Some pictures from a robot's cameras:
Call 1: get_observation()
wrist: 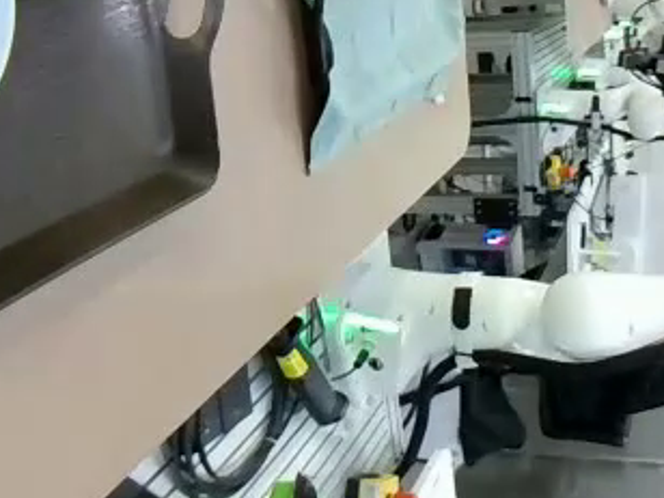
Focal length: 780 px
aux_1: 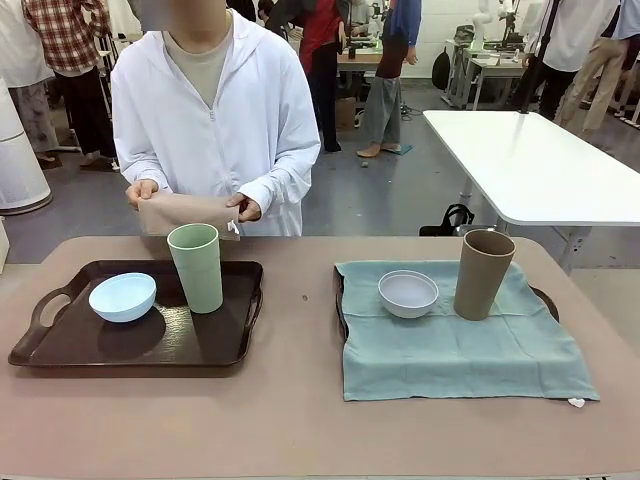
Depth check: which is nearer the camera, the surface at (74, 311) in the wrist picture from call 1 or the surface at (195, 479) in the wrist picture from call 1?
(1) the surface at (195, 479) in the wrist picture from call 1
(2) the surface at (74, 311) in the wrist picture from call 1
2
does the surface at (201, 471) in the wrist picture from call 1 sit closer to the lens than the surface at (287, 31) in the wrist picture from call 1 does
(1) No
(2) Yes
1
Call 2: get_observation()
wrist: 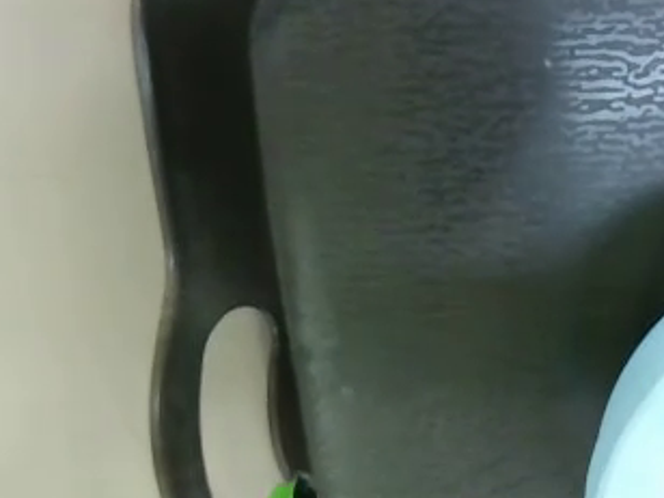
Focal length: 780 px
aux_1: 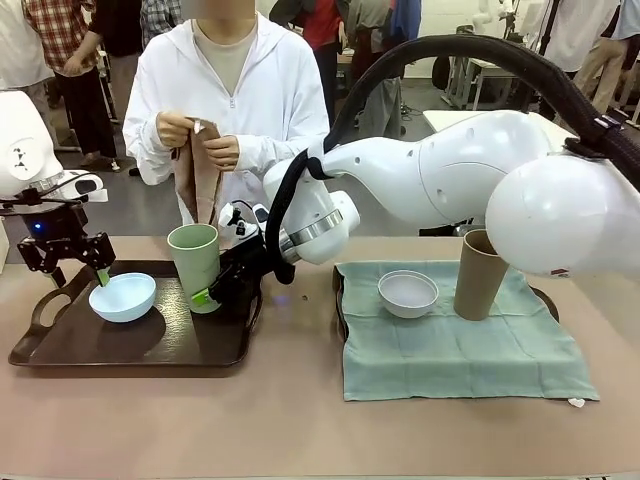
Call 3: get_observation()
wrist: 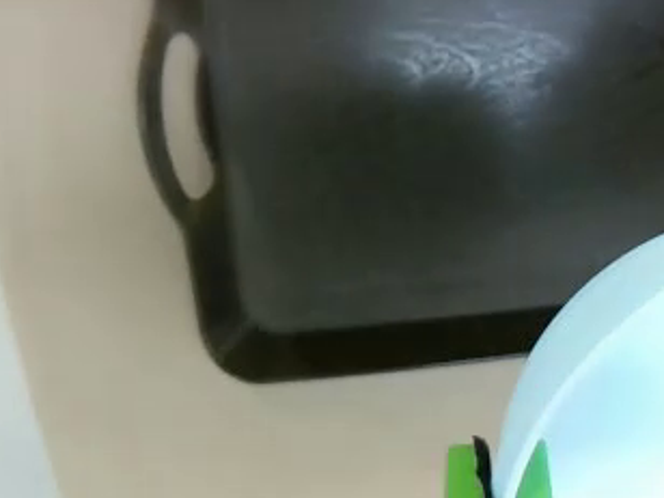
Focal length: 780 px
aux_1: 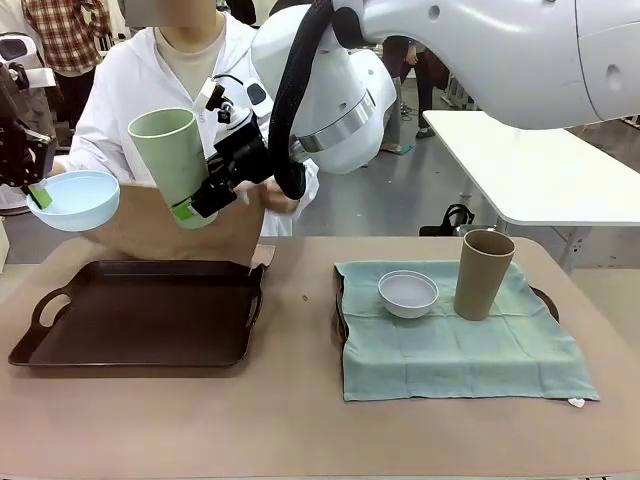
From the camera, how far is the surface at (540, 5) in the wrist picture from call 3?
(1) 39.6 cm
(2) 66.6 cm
1
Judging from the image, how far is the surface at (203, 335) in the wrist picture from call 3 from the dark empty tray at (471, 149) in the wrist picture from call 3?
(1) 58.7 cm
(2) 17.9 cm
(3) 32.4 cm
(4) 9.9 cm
2
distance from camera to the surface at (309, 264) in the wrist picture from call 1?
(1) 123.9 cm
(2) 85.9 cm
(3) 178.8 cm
2
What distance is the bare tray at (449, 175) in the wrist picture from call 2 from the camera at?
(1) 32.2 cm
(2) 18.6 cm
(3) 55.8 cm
2
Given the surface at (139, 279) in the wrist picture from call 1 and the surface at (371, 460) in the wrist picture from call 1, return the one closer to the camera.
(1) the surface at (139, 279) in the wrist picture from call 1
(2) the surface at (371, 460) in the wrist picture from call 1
1
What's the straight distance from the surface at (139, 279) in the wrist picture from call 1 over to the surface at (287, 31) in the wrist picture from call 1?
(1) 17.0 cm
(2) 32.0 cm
2
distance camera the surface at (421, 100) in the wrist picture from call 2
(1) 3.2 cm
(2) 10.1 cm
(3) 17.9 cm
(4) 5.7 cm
3
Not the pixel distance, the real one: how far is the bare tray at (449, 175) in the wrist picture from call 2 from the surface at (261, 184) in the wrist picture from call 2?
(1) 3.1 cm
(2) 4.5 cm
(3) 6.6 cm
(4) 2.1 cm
2
